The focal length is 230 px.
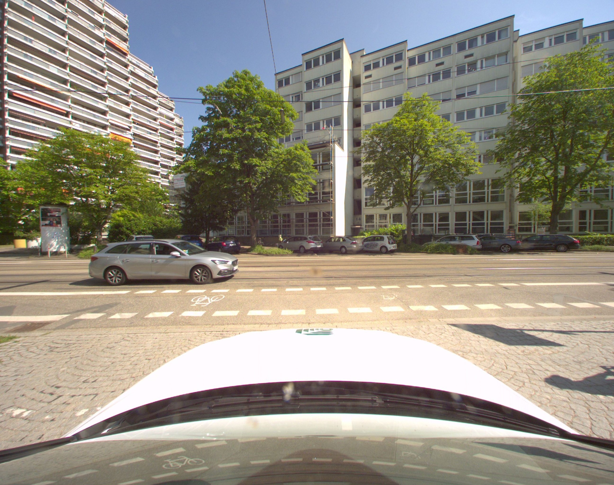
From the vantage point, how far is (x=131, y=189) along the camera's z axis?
18.9 meters

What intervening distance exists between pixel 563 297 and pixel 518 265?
6.02 m

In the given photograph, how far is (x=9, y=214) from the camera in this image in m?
31.0

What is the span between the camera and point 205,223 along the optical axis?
22.8 metres

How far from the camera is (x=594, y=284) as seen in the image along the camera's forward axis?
21.9ft

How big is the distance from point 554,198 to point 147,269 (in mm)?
29967

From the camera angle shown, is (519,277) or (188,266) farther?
(519,277)

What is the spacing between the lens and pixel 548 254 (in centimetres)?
1599

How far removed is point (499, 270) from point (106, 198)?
2635 centimetres

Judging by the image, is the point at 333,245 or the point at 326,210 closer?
the point at 333,245

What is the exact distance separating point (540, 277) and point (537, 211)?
26.3 metres

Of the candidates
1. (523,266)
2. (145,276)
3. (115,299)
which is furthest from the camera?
(523,266)

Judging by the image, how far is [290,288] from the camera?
6.64 m

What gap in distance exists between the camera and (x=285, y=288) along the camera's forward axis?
22.2ft

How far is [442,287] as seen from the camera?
652 centimetres

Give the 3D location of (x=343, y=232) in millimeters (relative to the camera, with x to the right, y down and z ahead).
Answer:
(4002, -1108, 28819)

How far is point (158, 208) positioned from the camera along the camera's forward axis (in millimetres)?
46326

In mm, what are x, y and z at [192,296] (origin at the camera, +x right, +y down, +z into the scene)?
(-3155, 1440, 6101)

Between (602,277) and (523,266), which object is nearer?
(602,277)

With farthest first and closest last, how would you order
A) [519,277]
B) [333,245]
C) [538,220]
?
[538,220], [333,245], [519,277]

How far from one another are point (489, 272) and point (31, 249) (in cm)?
4159

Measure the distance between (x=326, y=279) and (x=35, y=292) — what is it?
8.58 meters

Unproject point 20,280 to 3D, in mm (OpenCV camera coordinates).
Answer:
(-10298, 1397, 8140)
